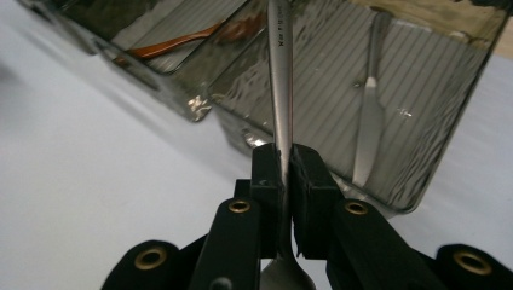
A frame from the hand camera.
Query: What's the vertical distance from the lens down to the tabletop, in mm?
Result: 226 millimeters
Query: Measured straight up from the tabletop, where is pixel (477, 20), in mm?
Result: 16 millimeters
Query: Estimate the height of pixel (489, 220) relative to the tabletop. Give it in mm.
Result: 0 millimeters
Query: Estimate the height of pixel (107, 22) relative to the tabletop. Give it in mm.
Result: 25 millimeters
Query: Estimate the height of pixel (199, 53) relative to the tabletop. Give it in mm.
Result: 72 millimeters
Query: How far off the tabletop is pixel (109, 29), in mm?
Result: 18 millimeters
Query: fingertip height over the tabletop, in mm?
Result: 121 millimeters
